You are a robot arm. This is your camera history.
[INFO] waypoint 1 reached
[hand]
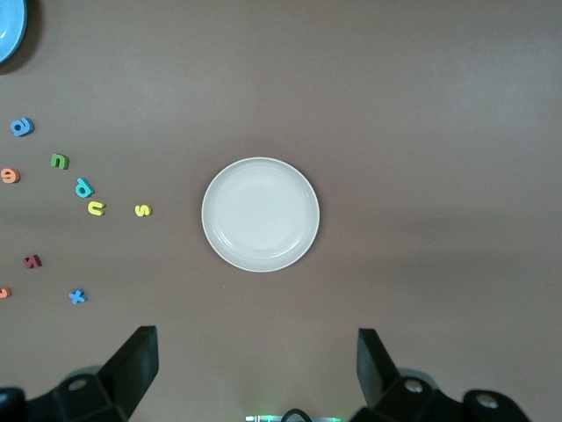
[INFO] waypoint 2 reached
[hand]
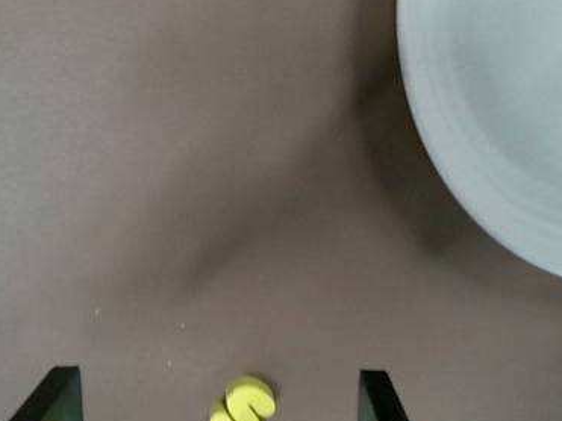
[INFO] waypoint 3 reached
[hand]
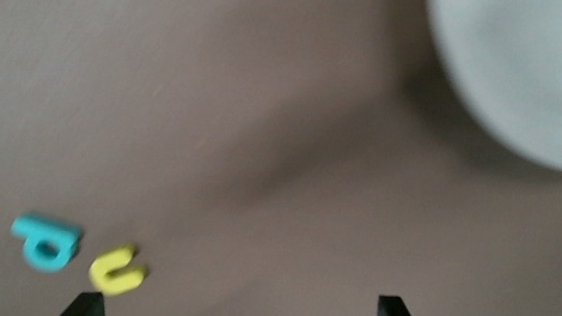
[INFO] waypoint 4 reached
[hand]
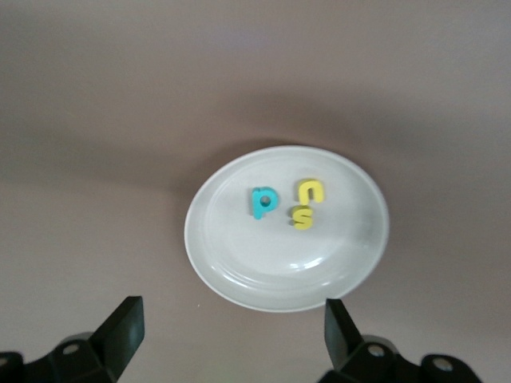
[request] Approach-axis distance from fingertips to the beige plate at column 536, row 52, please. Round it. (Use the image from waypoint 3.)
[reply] I'd say 0.07 meters.
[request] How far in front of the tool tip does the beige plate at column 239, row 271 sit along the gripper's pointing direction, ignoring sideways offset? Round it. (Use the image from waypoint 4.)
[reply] 0.18 meters in the pointing direction.
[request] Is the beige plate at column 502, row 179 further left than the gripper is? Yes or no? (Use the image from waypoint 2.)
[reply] No.
